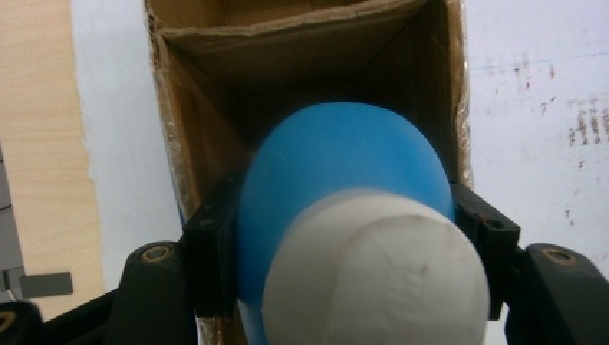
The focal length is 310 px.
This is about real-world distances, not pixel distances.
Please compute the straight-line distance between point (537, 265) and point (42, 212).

355mm.

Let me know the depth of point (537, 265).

62mm.

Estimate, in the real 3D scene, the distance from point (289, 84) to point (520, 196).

229mm.

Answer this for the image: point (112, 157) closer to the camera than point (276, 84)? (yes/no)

No.

